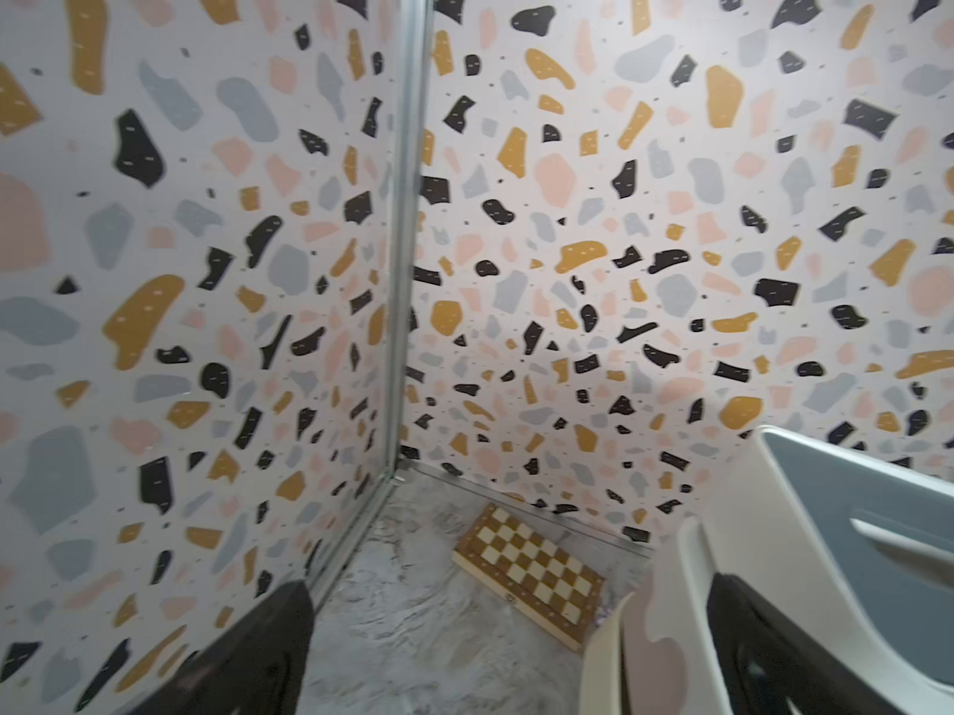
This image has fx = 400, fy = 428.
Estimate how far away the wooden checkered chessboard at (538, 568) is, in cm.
66.5
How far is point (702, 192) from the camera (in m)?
0.51
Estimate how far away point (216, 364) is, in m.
0.38
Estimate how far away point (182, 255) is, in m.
0.32
